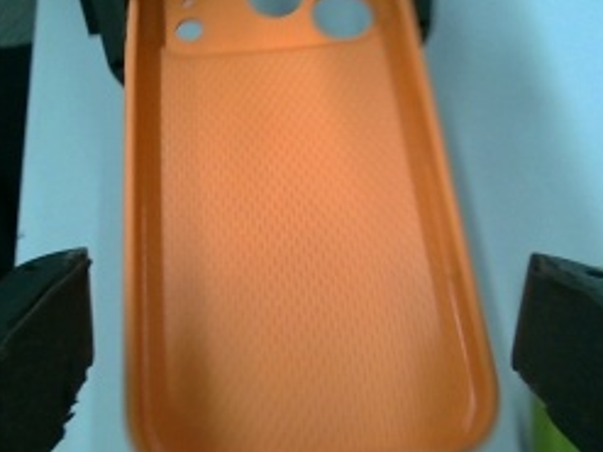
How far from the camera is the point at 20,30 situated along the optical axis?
87.8cm

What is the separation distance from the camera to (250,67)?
5.35 inches

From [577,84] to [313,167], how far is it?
0.526ft

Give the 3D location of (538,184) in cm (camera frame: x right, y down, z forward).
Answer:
(9.1, -1.6, 21.6)

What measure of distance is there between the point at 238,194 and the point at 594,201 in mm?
155

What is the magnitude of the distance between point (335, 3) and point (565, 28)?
5.60 inches

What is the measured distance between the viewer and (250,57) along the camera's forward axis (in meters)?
0.14

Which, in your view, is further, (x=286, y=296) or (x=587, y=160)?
(x=587, y=160)

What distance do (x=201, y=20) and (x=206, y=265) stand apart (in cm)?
7.5

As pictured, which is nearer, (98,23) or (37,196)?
(98,23)

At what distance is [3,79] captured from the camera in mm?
293

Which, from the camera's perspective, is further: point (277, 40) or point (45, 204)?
point (45, 204)

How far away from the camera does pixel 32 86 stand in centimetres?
23.4

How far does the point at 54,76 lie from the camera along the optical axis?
236mm

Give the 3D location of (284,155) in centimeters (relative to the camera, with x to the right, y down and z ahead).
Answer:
(-0.4, -1.7, 12.8)

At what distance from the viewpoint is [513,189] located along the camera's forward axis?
0.704ft

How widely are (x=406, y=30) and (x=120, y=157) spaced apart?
0.439 feet

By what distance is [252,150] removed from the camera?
0.417 feet

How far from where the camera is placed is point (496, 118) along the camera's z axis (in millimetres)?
227

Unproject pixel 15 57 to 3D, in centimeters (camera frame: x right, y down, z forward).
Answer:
(-16.8, -9.9, 29.8)

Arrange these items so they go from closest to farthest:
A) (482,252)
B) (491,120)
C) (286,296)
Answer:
(286,296) < (482,252) < (491,120)

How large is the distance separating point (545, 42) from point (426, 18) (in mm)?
115

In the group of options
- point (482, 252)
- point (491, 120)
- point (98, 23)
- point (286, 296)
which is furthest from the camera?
point (491, 120)
